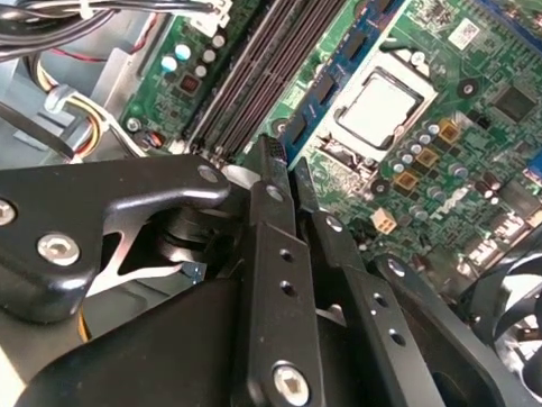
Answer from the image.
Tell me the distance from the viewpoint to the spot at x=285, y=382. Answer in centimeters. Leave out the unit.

6.7

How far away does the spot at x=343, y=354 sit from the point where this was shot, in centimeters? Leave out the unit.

8.7

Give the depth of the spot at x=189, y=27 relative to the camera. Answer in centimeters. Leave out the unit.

22.2

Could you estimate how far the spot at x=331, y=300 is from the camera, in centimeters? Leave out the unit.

10.5

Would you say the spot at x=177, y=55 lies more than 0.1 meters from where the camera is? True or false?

True

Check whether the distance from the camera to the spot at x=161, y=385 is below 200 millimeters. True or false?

True

